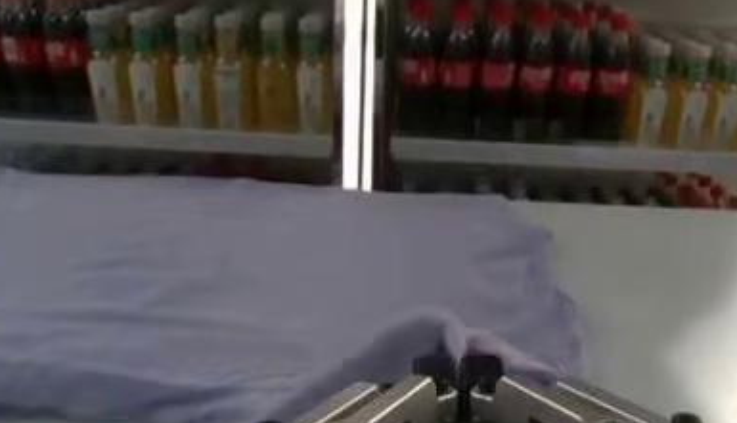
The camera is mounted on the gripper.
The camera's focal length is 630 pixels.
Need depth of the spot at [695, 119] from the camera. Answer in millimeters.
1101

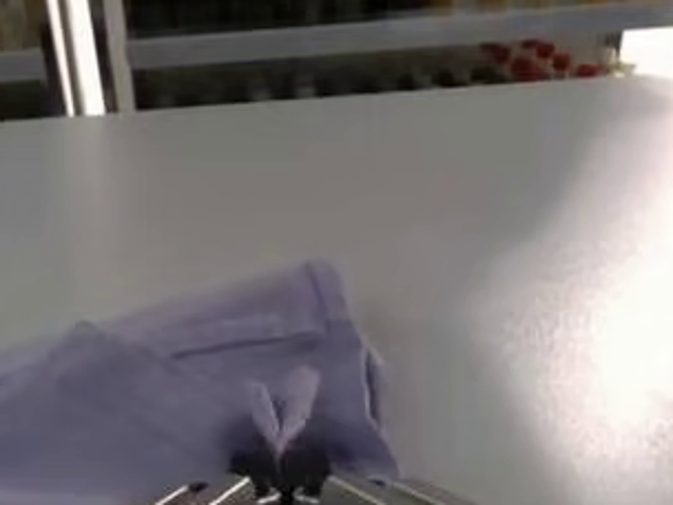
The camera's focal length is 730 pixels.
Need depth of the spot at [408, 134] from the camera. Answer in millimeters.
475

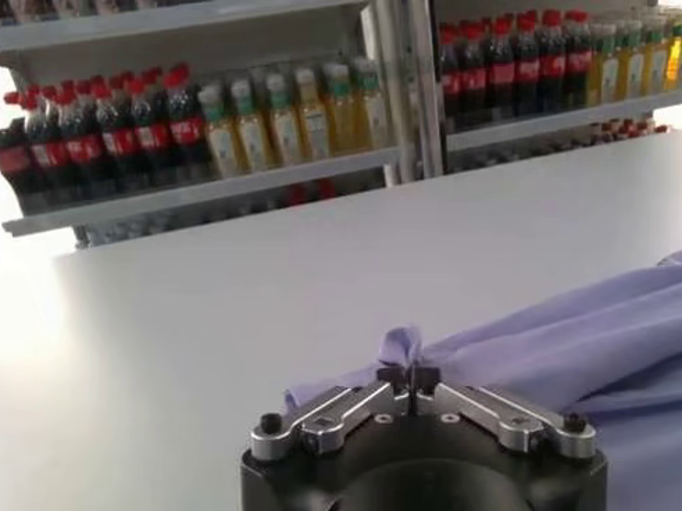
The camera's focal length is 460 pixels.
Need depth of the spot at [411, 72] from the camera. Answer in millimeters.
959

